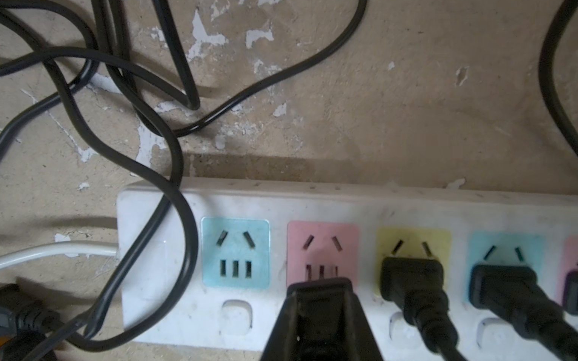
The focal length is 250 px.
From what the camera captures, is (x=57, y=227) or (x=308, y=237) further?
(x=57, y=227)

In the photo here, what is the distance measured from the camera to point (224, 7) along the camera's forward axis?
0.140 m

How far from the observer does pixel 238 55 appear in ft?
0.469

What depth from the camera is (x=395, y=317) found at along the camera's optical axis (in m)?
0.121

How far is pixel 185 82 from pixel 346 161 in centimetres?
9.1

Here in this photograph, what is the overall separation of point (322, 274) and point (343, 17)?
12.5 centimetres

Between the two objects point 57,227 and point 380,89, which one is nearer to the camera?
point 380,89

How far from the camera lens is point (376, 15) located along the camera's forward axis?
12.8 centimetres

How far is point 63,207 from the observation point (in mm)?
175

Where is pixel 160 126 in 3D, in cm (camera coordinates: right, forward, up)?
(-6.3, 13.4, 2.6)

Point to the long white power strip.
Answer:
(159, 294)

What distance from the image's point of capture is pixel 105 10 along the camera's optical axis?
5.90 inches

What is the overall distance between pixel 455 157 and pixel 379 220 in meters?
0.062

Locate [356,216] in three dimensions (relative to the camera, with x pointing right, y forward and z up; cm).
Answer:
(3.2, 11.6, -1.5)

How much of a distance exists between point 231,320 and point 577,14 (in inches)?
9.05

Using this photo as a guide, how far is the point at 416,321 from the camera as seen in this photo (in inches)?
3.52

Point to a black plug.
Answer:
[317, 317]

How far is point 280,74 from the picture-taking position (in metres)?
0.139

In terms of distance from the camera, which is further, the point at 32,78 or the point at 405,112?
the point at 32,78
